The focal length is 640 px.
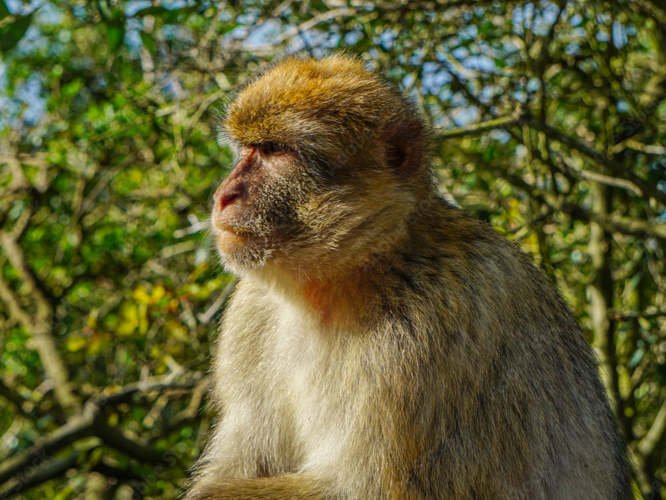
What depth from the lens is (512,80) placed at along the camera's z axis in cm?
415

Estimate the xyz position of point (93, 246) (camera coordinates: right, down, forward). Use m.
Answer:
(-1.85, -0.03, 4.88)

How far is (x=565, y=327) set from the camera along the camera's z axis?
2.68 m

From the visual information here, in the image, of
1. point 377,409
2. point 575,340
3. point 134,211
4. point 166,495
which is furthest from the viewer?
point 134,211

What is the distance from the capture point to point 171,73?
4343 mm

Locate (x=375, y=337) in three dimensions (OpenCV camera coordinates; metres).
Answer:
(0.15, 0.31, 2.28)

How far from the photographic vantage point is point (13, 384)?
4.73 m

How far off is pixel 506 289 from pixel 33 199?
384 centimetres

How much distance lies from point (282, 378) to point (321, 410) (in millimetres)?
324

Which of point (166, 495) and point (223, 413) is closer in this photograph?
point (223, 413)

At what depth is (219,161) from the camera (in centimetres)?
464

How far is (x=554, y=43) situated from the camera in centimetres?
445

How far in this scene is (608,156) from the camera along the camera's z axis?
3.73 metres

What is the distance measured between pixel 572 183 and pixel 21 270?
13.0 ft

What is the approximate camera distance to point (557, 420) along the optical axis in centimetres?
248

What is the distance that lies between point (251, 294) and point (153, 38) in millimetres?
1967

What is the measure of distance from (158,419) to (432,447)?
3006 millimetres

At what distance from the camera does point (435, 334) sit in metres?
2.21

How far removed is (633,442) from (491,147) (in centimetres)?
199

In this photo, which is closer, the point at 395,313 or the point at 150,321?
the point at 395,313

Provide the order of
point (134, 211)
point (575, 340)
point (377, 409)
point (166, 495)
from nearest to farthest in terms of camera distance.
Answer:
1. point (377, 409)
2. point (575, 340)
3. point (166, 495)
4. point (134, 211)

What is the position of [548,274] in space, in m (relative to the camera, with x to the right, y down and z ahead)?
(1.12, 0.13, 3.37)
